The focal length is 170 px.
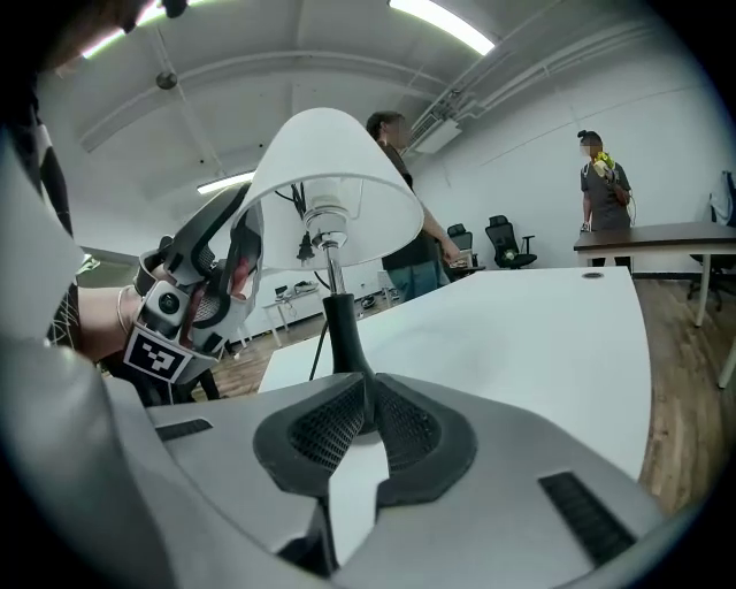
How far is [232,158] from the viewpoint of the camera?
2.178m

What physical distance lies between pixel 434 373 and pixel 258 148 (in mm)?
3906

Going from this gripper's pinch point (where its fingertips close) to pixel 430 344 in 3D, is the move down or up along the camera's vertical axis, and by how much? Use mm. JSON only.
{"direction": "down", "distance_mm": 49}

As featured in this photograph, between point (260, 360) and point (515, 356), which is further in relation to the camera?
point (260, 360)

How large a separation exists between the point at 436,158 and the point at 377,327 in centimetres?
429.7

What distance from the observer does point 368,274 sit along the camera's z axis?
458.3 centimetres

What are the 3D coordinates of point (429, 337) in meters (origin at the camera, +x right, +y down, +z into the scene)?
(0.115, 0.096, 0.326)

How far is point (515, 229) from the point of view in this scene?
234.8 cm

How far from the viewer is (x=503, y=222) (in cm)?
235.2

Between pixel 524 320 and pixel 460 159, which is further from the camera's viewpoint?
pixel 460 159

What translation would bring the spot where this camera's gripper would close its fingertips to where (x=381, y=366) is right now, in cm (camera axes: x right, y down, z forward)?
(2.5, 7.8, 17.3)

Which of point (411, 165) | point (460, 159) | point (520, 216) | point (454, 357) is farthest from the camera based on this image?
point (411, 165)

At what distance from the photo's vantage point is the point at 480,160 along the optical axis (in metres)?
2.421

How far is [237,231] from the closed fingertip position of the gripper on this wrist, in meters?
0.151

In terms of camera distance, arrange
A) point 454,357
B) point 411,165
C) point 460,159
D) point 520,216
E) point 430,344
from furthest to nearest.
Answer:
point 411,165
point 460,159
point 520,216
point 430,344
point 454,357

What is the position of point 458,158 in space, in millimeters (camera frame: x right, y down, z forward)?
(1737, -2595, 2767)

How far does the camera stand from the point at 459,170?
287.2cm

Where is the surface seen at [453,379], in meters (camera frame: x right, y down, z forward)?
(0.107, 0.116, 0.197)

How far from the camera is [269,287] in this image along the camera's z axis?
3678 millimetres

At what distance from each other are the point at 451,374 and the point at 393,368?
0.297 ft

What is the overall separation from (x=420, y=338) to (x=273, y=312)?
4.076 meters

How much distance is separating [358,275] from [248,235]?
14.332 feet

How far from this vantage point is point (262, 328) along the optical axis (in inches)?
144.21

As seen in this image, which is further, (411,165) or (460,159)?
(411,165)

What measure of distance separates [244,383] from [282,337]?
151.6 cm

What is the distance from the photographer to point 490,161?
2.274 meters

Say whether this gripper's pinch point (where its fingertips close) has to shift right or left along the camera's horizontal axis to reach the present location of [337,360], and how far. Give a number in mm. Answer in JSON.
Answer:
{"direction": "left", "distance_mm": 28}
